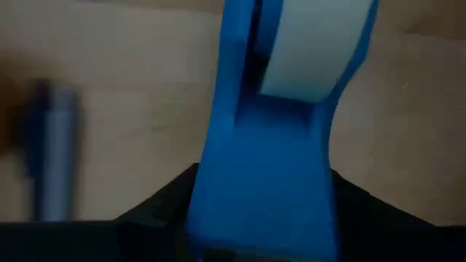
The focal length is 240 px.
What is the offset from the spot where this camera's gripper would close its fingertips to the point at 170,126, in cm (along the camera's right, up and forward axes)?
(-5.0, 2.1, 3.7)

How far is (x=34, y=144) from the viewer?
0.138 meters

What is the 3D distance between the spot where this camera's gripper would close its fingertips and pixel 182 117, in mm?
60

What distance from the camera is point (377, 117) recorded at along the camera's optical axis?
0.142 metres

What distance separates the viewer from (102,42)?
132mm

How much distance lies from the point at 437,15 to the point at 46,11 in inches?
8.25

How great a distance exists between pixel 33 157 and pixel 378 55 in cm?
20.8

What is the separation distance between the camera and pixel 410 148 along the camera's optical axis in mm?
147

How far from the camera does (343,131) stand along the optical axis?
14.5 centimetres

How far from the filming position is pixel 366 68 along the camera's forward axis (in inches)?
5.24

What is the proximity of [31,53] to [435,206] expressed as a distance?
271mm

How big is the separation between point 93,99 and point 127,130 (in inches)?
1.03

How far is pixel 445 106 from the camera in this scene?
13.9 centimetres

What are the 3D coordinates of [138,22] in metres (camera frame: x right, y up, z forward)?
(-0.052, 0.059, 0.128)

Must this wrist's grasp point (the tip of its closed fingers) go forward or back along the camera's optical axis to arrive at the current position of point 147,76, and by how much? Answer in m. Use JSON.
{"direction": "forward", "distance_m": 0.028}

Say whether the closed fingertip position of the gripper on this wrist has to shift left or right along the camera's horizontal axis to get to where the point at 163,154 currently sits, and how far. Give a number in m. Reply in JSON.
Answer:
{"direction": "left", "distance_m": 0.055}

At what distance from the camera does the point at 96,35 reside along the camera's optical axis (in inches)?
5.15

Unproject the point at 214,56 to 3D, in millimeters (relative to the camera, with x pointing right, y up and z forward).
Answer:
(-11, 42, 133)

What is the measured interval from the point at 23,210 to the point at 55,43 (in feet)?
0.386

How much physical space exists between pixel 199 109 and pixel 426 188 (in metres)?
0.157

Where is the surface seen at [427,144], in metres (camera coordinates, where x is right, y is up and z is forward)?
(0.120, -0.008, 0.146)

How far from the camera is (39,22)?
0.425 ft
